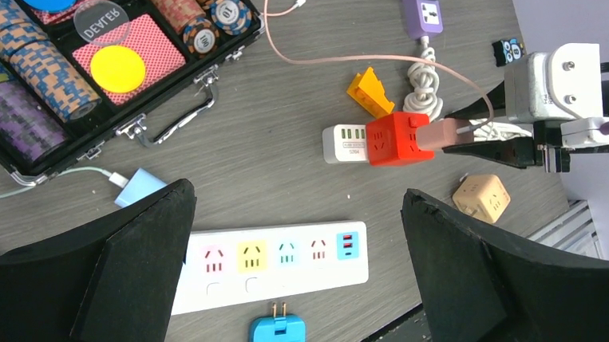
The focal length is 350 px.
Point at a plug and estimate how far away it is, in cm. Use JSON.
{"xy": [284, 326], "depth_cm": 40.3}
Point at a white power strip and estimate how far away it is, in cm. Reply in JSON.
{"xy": [258, 264], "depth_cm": 38.5}
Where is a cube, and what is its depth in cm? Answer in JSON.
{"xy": [481, 198], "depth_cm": 51.9}
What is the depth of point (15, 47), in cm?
29.6
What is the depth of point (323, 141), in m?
0.471
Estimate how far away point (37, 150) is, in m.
0.295
